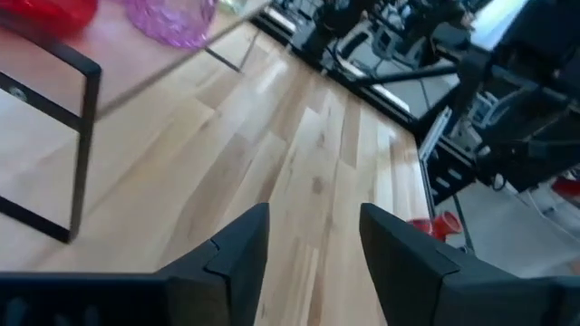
Teleop check — nudging the hand 200 mm forward, would it still be short of the red vase @ (x=61, y=17)?

No

The red vase @ (x=61, y=17) sits on which side of the fingers, left or right?

Left

Report the horizontal and vertical correction that brings the gripper in line with the pink ribbed vase @ (x=174, y=21). Roughly is fine.

106 mm to the left / 85 mm up

Please report the left/right offset of the black frame rail @ (x=82, y=123) from the gripper. Roughly is fine.

128 mm to the left

